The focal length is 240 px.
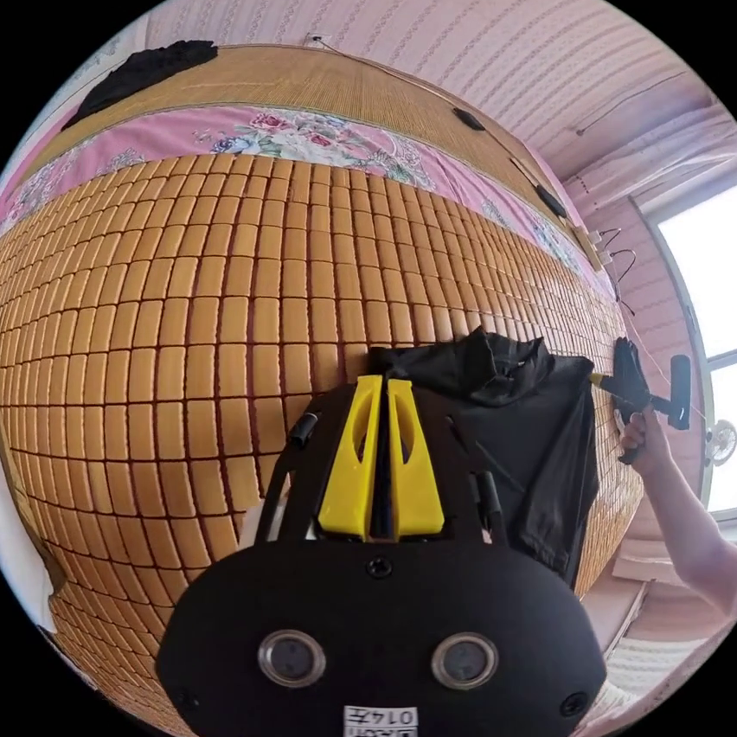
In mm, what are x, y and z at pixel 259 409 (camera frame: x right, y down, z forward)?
(-98, 36, 206)

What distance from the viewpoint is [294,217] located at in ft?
0.872

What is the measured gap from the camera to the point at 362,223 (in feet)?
0.981

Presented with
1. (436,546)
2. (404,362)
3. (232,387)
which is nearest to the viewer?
(436,546)

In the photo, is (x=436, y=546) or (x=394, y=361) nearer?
(x=436, y=546)

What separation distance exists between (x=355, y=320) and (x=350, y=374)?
60mm

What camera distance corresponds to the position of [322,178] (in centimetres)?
29.8

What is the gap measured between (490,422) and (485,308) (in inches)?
6.94

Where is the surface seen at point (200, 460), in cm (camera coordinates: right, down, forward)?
(-14.7, 7.8, 17.5)

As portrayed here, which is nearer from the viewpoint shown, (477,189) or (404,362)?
(404,362)

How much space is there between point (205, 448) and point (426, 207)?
17.97 inches

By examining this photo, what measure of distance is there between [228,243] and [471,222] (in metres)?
0.423

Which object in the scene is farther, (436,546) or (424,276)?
(424,276)

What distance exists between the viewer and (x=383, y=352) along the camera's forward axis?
0.831 ft

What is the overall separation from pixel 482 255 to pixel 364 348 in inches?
11.94

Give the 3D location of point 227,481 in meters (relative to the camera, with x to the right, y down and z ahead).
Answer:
(-0.125, 0.096, 0.179)

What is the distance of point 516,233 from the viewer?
484 mm

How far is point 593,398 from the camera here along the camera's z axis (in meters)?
0.476

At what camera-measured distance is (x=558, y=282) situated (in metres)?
0.522

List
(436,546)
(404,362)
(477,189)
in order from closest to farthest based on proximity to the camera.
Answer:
1. (436,546)
2. (404,362)
3. (477,189)

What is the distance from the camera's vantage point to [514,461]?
31.6 cm

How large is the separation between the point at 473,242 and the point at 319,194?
27.6cm

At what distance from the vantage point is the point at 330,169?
0.309 meters
